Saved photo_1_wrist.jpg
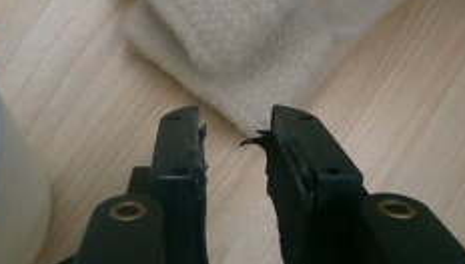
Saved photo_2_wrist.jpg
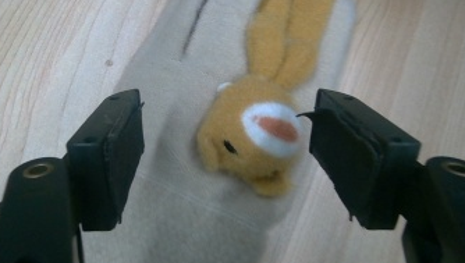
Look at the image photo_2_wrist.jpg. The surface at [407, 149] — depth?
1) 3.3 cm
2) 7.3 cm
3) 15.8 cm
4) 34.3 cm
2)
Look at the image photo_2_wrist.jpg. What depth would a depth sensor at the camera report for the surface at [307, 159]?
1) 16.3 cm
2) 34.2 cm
1)
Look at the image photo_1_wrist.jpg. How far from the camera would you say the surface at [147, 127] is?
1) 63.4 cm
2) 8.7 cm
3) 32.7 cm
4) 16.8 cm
4)
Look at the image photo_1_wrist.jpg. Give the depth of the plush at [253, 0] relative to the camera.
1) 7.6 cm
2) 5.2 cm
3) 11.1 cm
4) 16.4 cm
4)
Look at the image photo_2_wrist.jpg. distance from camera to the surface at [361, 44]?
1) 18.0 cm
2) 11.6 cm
1)
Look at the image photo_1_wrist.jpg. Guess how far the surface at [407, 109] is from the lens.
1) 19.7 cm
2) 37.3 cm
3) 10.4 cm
1)
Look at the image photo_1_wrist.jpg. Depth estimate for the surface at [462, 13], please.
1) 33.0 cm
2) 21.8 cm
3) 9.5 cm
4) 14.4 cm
2)
